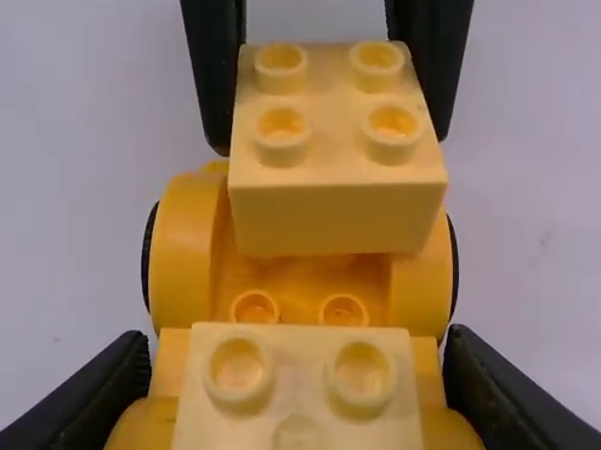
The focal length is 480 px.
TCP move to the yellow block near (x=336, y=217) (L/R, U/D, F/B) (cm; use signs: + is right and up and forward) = (+0.6, +3.7, -0.8)
